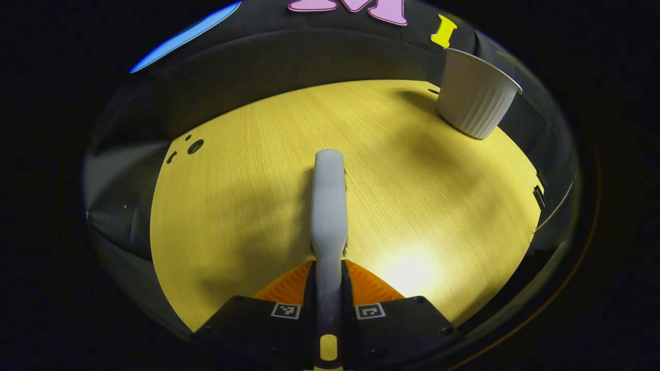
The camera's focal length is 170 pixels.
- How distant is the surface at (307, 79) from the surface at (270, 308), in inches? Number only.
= 21.8
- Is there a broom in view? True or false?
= true
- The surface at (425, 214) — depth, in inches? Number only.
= 8.0
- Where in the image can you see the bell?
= bell not visible
